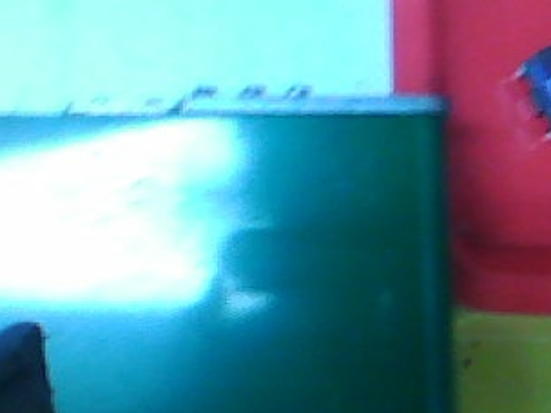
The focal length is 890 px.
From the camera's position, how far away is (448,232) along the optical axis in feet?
0.861

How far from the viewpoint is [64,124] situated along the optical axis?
0.261 meters

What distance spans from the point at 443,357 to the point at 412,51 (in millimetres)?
106

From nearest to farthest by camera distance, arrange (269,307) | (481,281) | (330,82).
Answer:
(269,307) < (481,281) < (330,82)

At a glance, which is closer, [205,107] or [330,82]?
[205,107]

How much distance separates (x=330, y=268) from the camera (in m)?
0.258

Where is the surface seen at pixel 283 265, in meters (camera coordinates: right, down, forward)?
(0.002, 0.017, 0.258)

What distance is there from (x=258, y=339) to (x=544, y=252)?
118 millimetres

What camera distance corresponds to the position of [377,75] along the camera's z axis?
330 mm

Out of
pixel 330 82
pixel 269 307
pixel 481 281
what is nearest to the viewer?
pixel 269 307

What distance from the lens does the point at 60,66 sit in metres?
0.334

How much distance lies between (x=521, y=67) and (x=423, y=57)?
0.048m

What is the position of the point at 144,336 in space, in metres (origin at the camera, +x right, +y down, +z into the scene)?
(-0.037, 0.036, 0.257)

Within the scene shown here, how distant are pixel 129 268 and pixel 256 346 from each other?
42 millimetres

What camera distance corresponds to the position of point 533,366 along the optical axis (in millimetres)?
321

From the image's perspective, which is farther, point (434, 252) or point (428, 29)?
point (428, 29)

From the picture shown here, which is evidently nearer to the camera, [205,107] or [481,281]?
[205,107]

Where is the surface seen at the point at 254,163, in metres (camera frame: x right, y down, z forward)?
(-0.006, -0.012, 0.259)

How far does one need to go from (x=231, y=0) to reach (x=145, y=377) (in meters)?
0.149

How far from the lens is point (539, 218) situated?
0.323 metres

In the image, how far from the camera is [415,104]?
260 mm

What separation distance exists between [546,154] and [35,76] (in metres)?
0.191

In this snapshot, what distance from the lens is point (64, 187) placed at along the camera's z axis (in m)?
0.260
